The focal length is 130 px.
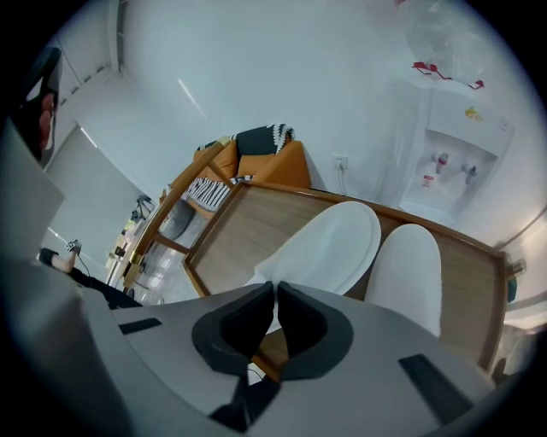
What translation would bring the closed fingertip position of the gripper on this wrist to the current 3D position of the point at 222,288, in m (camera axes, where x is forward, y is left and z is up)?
(0.121, 0.099, -0.084)

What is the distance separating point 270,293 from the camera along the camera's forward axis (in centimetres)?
9.8

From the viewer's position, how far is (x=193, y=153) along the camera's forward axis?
69.29 inches

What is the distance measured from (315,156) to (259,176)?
1.391 ft

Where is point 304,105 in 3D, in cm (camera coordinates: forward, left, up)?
(52.9, -14.8, 59.3)

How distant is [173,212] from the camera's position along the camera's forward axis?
1.52m

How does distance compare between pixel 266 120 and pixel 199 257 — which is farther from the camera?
pixel 266 120

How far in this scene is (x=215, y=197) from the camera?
101.2 centimetres

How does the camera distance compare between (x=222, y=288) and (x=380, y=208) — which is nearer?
(x=380, y=208)

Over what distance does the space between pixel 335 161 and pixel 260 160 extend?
0.50m

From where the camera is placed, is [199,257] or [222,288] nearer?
[222,288]

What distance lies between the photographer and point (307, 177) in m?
0.93

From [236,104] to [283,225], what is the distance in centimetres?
99.5

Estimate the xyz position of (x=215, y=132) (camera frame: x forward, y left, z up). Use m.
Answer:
(1.094, 0.610, 0.888)

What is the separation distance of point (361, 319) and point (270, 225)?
0.22 metres

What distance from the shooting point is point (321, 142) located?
0.67m

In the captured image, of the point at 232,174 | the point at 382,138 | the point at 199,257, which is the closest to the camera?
the point at 199,257

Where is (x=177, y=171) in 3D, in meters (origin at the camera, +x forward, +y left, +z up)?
(1.850, 1.715, 0.837)

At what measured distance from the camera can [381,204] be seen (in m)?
0.72

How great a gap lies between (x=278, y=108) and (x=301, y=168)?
40.2 centimetres

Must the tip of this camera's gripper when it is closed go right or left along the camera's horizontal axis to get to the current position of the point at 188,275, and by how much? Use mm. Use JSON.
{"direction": "left", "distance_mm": 205}

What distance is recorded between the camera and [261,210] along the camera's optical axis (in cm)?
29.3

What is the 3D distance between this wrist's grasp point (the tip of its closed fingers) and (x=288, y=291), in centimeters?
2.3

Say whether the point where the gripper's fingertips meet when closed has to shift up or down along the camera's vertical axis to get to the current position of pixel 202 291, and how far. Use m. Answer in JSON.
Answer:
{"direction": "down", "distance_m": 0.094}

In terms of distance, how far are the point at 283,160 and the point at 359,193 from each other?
1.850 feet

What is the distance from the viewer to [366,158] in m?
0.57

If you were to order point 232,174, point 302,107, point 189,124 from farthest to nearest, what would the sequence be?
point 189,124, point 232,174, point 302,107
